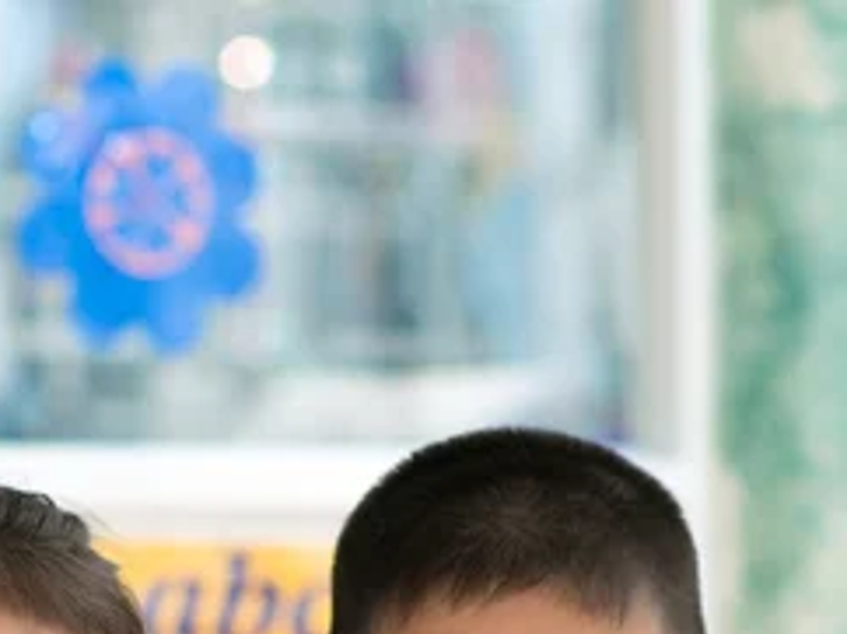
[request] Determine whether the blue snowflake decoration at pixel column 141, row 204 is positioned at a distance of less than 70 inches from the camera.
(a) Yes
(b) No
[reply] b
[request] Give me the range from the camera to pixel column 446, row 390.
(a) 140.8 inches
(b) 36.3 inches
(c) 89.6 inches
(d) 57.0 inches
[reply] a
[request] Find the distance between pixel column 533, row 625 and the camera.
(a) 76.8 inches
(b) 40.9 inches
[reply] a
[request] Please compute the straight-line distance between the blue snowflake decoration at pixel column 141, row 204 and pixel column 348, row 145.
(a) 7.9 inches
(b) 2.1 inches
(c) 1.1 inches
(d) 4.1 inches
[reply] a
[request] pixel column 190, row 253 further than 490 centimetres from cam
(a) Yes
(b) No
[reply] b
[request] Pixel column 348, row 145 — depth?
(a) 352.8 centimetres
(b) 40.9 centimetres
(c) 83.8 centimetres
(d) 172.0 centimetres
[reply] a
